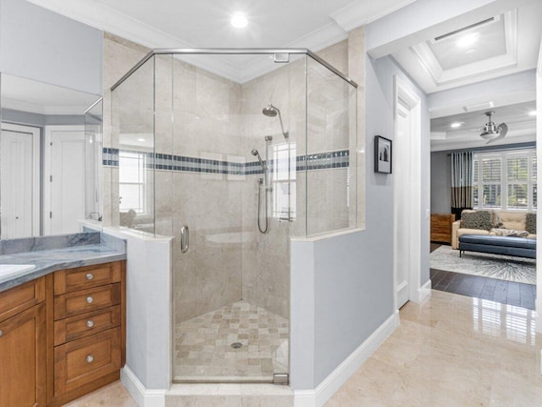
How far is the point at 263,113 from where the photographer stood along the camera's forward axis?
2509mm

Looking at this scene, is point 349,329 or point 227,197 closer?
point 349,329

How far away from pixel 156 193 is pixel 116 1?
145cm

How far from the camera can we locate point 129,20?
2.31 meters

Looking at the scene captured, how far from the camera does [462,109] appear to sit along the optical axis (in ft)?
12.3

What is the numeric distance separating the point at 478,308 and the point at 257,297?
256cm

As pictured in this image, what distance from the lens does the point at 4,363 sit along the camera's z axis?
134 cm

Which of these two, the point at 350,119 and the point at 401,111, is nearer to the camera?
the point at 350,119

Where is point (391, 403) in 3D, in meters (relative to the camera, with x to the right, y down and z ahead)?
(0.73, 1.22, 1.80)

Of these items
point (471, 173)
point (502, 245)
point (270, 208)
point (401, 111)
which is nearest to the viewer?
point (270, 208)

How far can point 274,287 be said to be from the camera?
2324 millimetres

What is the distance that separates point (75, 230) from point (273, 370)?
5.88 ft

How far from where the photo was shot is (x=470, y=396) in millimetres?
1898

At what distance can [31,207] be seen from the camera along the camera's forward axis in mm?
2005

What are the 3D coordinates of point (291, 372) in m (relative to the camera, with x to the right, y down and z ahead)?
(0.12, 1.01, 1.76)

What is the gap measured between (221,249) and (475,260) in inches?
214

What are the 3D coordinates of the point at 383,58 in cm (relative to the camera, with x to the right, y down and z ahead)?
(98, -127, 260)

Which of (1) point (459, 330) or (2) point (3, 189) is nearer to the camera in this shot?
(2) point (3, 189)

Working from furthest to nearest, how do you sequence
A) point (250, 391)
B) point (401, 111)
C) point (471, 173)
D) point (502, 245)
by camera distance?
point (471, 173), point (502, 245), point (401, 111), point (250, 391)

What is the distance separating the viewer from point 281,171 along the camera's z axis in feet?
7.98

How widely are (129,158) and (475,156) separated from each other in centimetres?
850

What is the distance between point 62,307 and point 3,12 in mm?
1959

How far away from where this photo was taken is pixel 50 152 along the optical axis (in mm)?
2066
